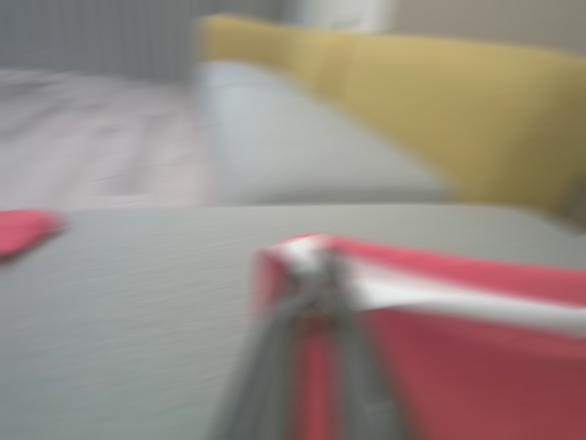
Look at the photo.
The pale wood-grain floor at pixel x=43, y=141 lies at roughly 1.498 meters from the camera.
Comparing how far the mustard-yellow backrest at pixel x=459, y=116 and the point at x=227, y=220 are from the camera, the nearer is the point at x=227, y=220.
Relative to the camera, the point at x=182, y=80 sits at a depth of 3.352 meters.
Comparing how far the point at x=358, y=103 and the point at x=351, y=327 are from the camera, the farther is the point at x=358, y=103.
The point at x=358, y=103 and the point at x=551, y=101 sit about 0.817 meters from each other.
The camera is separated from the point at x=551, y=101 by 0.603 meters.
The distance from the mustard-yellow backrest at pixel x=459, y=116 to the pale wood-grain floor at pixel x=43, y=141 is 1.812 meters.
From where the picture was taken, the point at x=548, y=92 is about 0.601 meters away.
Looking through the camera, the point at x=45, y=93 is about 2.263 meters away.
